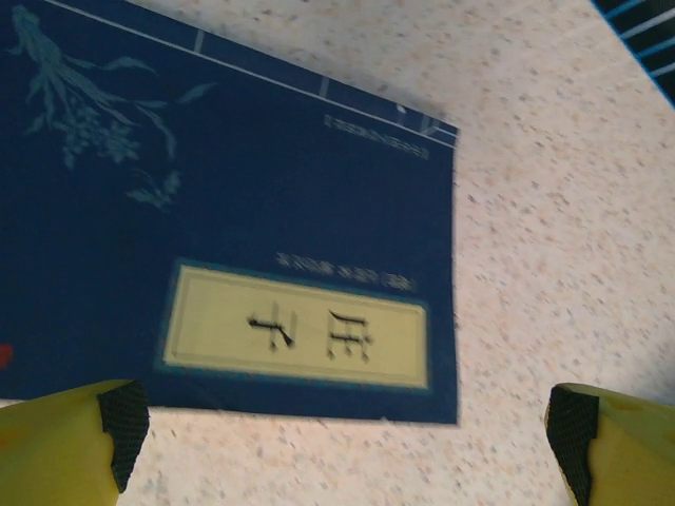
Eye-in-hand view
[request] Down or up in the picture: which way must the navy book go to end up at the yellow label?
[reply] down
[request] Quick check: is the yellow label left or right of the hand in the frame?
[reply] left
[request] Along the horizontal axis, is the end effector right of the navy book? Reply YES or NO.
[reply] YES
